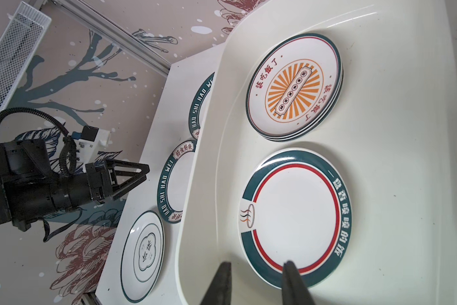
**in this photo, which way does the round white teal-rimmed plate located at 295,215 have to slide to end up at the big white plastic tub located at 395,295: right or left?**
right

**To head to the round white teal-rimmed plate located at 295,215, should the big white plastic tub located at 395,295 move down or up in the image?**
up

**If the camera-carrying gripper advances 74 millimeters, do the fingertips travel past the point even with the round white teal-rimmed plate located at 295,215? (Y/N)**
N

